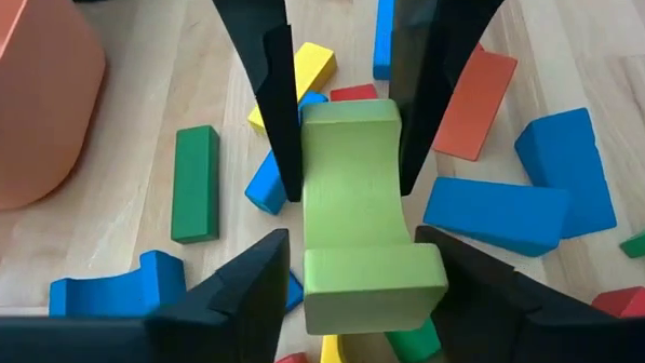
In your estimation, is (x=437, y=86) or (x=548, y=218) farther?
(x=548, y=218)

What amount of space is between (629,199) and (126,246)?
29.0 centimetres

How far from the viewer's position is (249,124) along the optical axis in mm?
239

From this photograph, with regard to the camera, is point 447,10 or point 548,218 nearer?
point 447,10

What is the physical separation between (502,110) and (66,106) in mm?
281

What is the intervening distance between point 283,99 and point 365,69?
167mm

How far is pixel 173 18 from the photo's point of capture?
11.53 inches

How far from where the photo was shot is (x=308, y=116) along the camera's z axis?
3.99 inches

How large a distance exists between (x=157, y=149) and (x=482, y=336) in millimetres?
232

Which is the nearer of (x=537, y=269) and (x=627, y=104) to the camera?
(x=537, y=269)

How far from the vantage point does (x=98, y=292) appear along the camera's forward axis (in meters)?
0.19

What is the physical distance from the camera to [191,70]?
10.50 inches

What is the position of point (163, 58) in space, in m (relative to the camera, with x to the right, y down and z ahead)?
(-0.125, -0.097, 0.275)

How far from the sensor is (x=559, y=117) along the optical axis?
7.30 inches

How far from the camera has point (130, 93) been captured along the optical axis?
0.871ft

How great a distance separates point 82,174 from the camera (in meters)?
0.24

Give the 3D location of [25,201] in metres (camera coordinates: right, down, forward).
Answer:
(-0.195, 0.013, 0.225)
